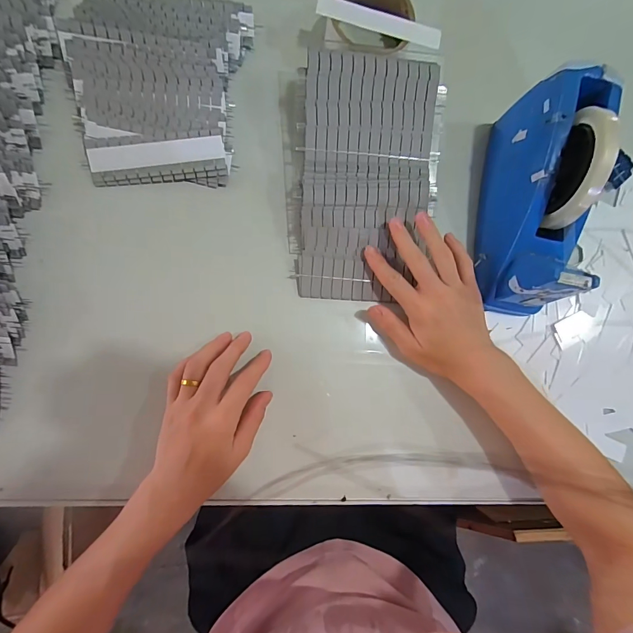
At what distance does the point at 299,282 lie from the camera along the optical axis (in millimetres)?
369

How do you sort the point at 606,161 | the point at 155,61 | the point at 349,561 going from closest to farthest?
the point at 606,161 < the point at 155,61 < the point at 349,561

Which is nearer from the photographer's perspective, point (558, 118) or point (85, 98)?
point (558, 118)

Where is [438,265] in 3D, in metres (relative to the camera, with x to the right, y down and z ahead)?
(0.117, -0.048, 0.341)

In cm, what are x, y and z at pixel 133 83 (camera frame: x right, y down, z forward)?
(-17.3, -22.0, 35.6)

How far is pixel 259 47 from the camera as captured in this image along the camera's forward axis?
1.287 ft

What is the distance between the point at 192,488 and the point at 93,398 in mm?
138

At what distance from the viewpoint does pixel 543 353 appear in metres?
0.387

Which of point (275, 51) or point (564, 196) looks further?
point (275, 51)

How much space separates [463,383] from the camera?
336mm

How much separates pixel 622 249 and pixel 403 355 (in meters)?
0.301

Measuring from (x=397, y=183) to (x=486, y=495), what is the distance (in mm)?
341

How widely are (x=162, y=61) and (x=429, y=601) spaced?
0.642 meters

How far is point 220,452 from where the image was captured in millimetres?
306

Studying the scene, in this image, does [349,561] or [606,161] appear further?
[349,561]

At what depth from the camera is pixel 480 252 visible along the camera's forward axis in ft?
1.261

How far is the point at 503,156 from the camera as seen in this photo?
375 millimetres

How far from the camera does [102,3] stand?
0.360m

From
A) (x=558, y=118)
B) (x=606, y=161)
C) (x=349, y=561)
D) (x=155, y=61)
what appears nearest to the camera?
(x=606, y=161)

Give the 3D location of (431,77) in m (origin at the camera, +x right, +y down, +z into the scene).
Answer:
(0.111, -0.229, 0.351)

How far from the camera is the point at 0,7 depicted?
35.1 centimetres

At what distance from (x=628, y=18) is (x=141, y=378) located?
28.67 inches

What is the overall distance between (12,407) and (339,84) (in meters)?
0.424
